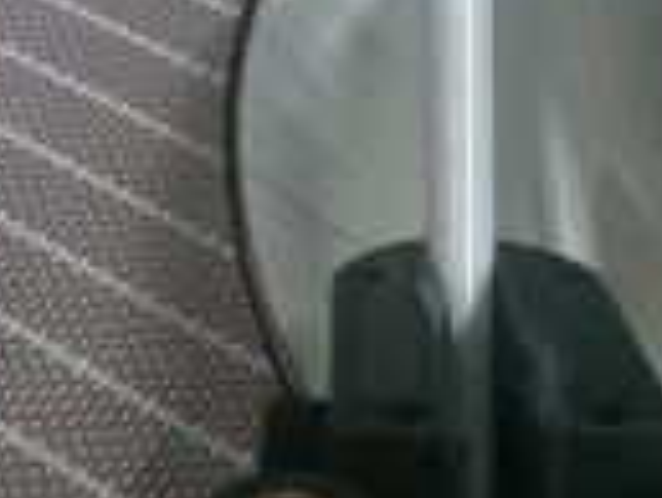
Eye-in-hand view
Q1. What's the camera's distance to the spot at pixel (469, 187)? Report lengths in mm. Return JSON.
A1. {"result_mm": 105}

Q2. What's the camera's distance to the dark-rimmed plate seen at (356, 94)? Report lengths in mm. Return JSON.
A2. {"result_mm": 152}

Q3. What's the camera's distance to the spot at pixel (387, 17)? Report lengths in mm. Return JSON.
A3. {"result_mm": 160}

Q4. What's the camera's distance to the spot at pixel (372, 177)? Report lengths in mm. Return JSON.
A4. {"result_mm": 148}

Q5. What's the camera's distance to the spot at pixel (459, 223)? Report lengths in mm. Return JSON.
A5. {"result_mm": 105}

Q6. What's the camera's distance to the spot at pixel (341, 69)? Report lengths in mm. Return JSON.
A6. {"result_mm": 151}

